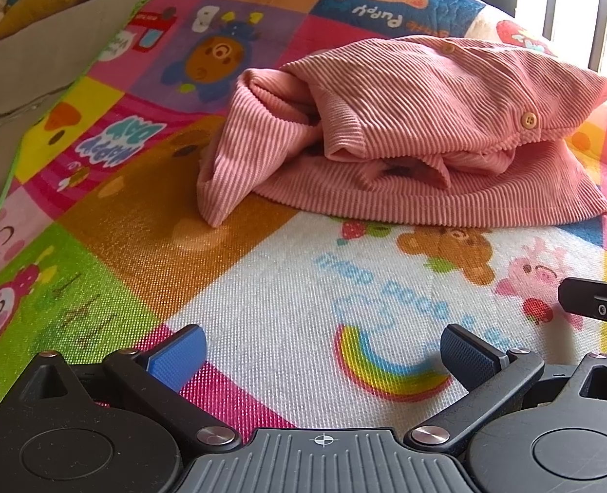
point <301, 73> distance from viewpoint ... 26.7 cm
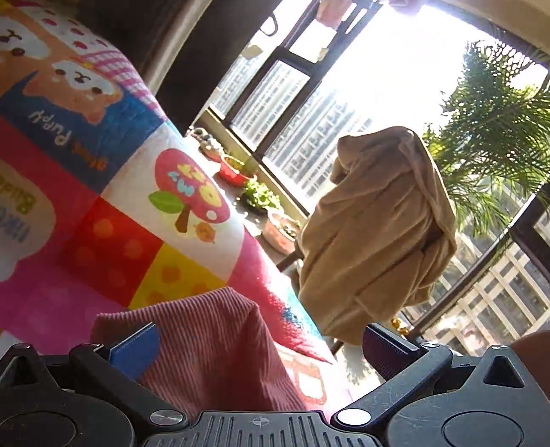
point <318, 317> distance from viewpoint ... 99.5 cm
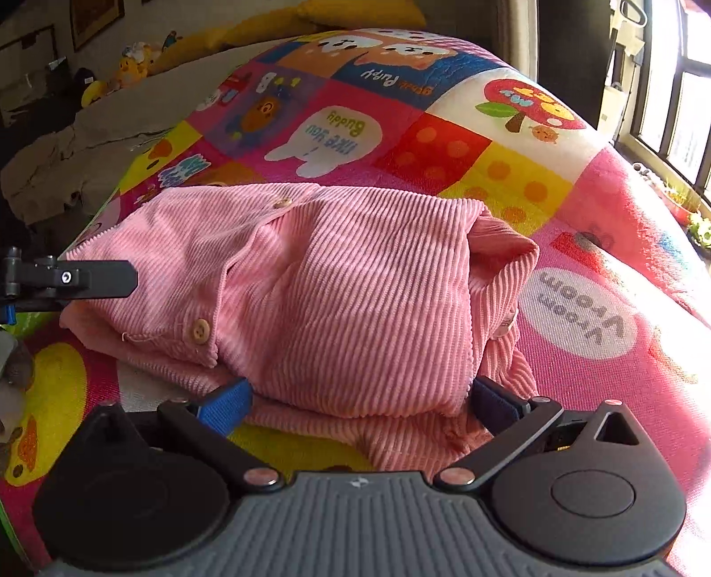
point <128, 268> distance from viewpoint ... 13.6 cm
